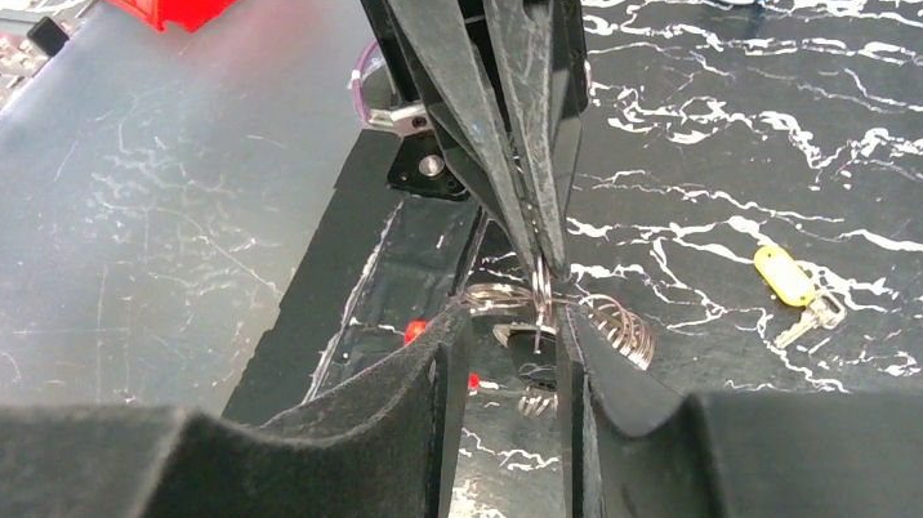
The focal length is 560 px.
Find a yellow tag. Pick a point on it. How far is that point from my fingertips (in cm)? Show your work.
Where the fingertips would meet: at (510, 315), depth ≈ 14.9 cm
Yellow tag: at (786, 278), depth ≈ 36.9 cm
Ahead = object depth - fingertip depth = 36.9 - 14.9 = 22.0 cm
Right of the fingertips ≈ 17.2 cm
Down from the fingertips ≈ 0.2 cm
Distance = sqrt(ahead^2 + right^2 + down^2) = sqrt(22.0^2 + 17.2^2 + 0.2^2) = 27.9 cm
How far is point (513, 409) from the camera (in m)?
0.351
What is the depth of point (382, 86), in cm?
50.5
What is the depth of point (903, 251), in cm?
38.0
